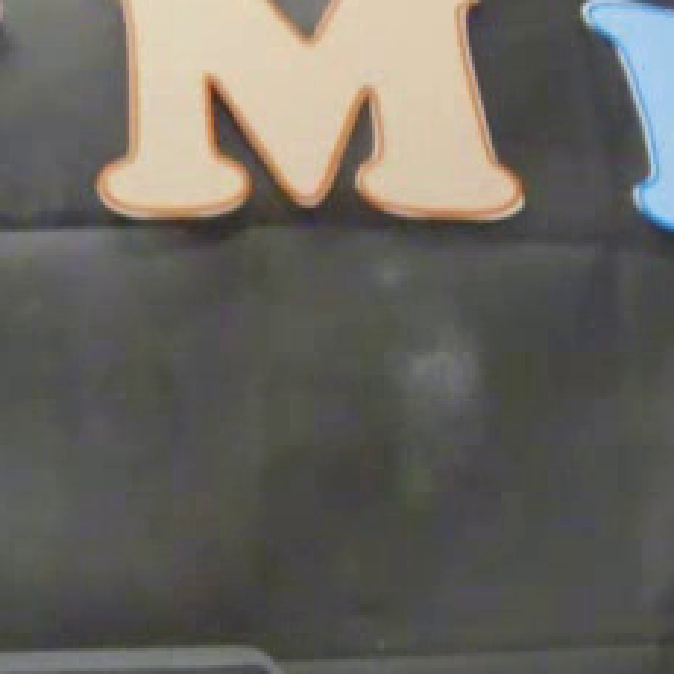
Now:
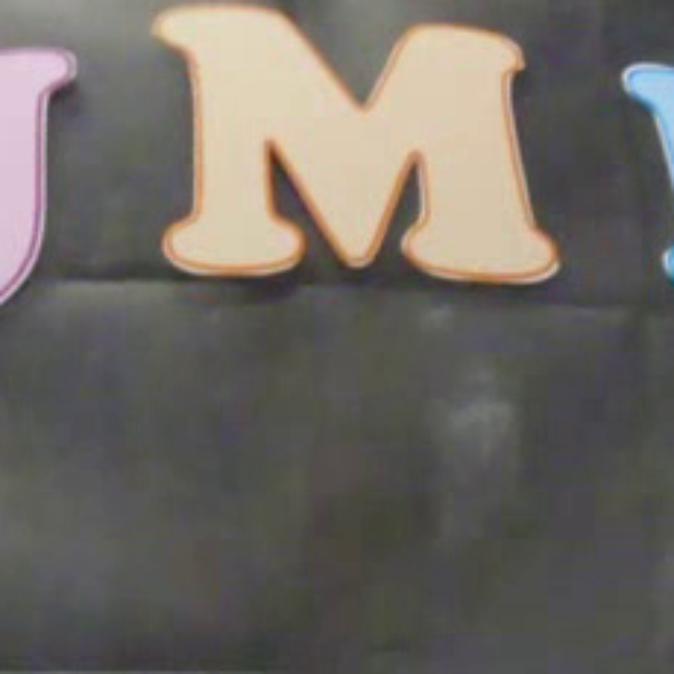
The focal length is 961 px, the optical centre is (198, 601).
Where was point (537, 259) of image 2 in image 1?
[500, 195]
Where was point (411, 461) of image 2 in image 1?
[372, 412]
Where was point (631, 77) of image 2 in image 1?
[591, 11]
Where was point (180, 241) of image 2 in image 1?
[116, 184]
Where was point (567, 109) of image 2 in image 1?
[525, 43]
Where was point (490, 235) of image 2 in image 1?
[449, 171]
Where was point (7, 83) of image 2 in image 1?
out of view
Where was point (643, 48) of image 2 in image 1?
out of view
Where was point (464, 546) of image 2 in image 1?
[432, 502]
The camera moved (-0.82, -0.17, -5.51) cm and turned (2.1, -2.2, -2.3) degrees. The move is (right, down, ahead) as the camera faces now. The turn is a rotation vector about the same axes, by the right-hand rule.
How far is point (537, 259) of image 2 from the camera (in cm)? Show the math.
In image 1: (500, 195)
Lens distortion: too large to triangulate
Depth ≈ 71.8 cm
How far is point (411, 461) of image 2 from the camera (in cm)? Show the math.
In image 1: (372, 412)
Lens distortion: too large to triangulate
Depth ≈ 73.6 cm
